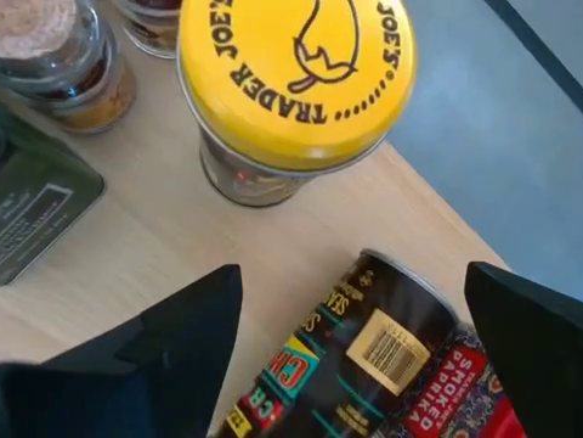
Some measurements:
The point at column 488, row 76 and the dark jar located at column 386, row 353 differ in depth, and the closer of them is the dark jar located at column 386, row 353.
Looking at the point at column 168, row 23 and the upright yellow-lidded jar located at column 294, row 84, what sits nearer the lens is the upright yellow-lidded jar located at column 294, row 84.
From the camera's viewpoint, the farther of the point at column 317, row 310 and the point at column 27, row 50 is the point at column 317, row 310.
